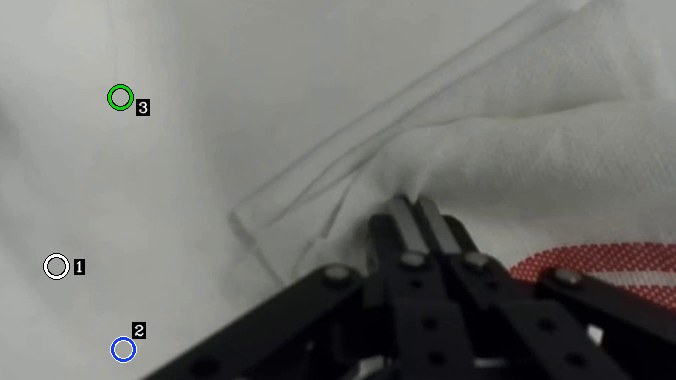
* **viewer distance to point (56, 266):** 191 millimeters
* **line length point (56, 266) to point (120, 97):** 68 millimeters
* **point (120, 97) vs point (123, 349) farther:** Point (123, 349)
